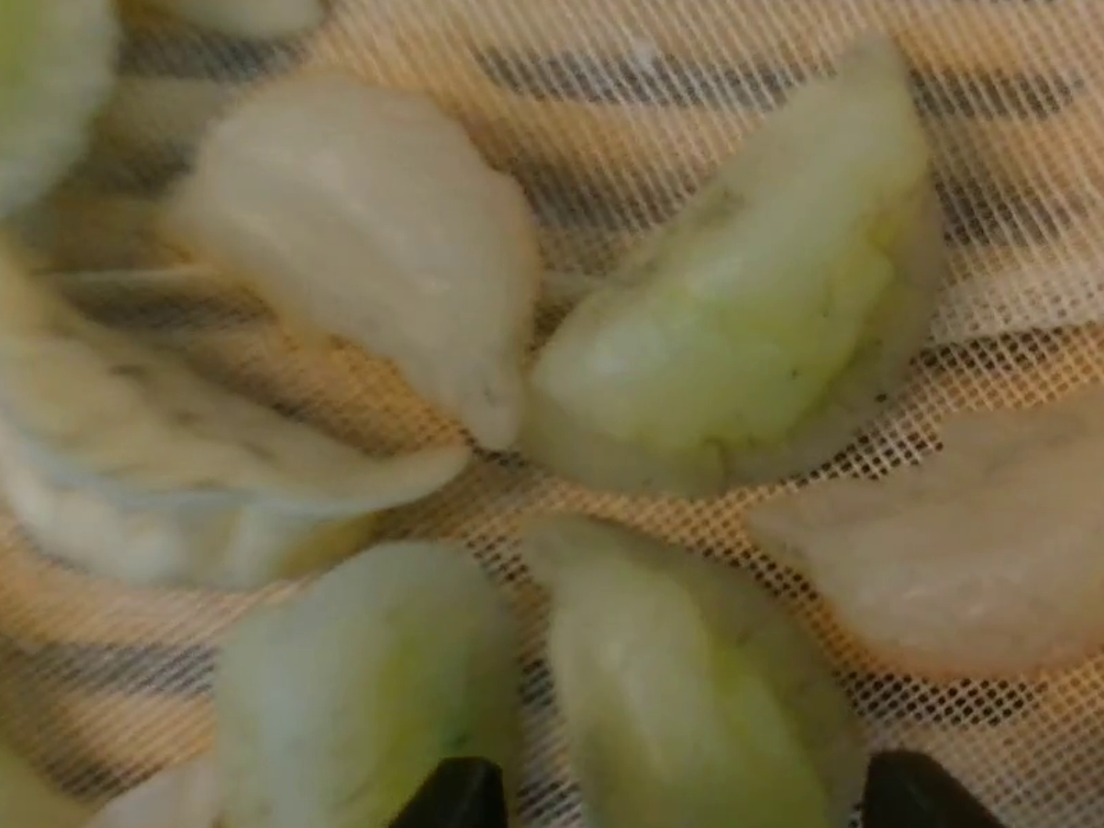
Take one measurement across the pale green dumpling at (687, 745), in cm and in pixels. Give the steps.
Real size ≈ 3.0 cm
Edges: (571, 772), (853, 707)
Apparent size = √((853 − 571)² + (772 − 707)²) = 289 px
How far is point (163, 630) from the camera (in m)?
0.135
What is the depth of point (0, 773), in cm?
13.4
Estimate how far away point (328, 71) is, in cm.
12.8
